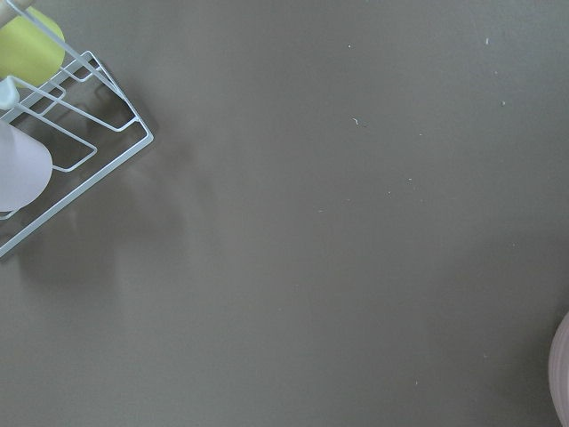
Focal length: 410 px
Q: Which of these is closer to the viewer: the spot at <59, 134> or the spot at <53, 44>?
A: The spot at <53, 44>
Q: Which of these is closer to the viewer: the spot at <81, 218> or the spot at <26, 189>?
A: The spot at <26, 189>
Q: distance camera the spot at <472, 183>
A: 16.7 inches
